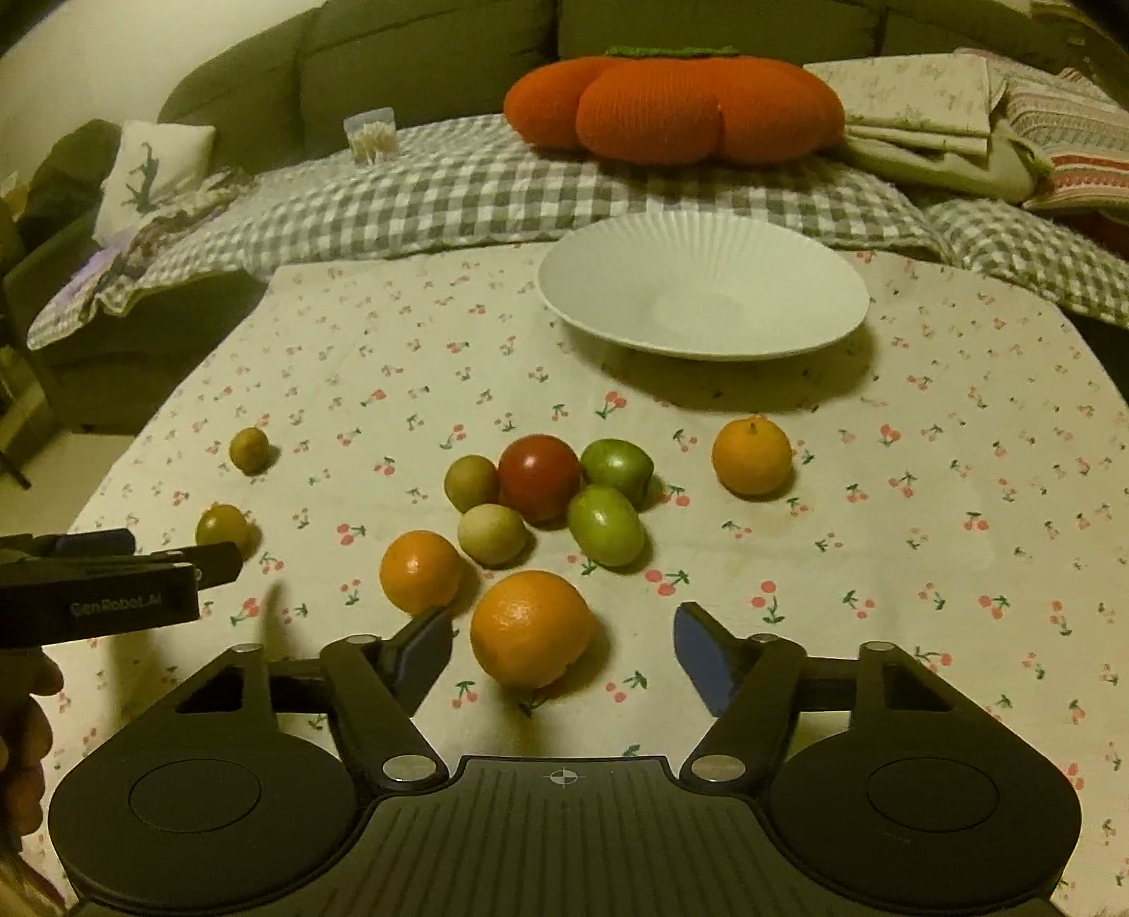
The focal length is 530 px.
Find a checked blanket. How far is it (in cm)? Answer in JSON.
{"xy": [438, 191], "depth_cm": 45.0}
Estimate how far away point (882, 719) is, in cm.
6.1
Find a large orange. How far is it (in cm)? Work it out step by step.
Pixel: (531, 628)
Edges: (488, 590), (569, 667)
Apparent span = sqrt((569 - 488)^2 + (667 - 590)^2) = 112 px
True span: about 3.8 cm
Depth = focal length * true span / apparent span = 530 * 3.8 / 112 = 18.0 cm
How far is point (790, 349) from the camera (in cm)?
23.3
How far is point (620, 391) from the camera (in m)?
0.284
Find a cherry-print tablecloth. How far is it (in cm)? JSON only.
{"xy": [918, 494], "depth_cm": 21.5}
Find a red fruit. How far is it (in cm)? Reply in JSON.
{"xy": [540, 477], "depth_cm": 21.7}
